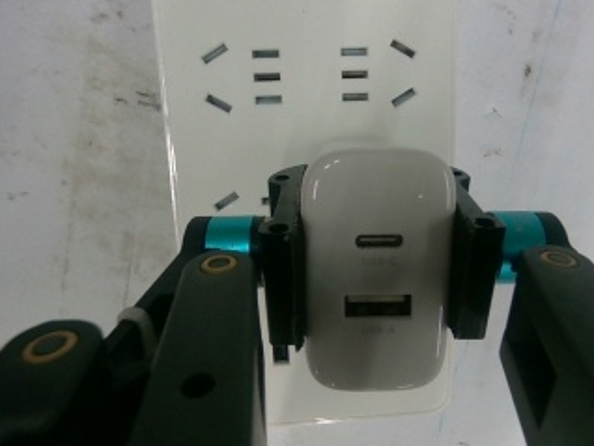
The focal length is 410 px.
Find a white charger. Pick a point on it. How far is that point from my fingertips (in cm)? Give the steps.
Where the fingertips would meet: at (364, 245), depth ≈ 11.2 cm
White charger: at (378, 198), depth ≈ 9.1 cm
Ahead = object depth - fingertip depth = 9.1 - 11.2 = -2.1 cm
Right of the fingertips ≈ 0.1 cm
Down from the fingertips ≈ -1.2 cm
Straight-line distance = sqrt(ahead^2 + right^2 + down^2) = sqrt((-2.1)^2 + 0.1^2 + (-1.2)^2) = 2.4 cm
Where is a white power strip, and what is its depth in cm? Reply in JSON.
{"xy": [297, 75], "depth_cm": 11.6}
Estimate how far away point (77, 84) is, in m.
0.140
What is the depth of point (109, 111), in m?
0.142
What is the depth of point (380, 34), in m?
0.116
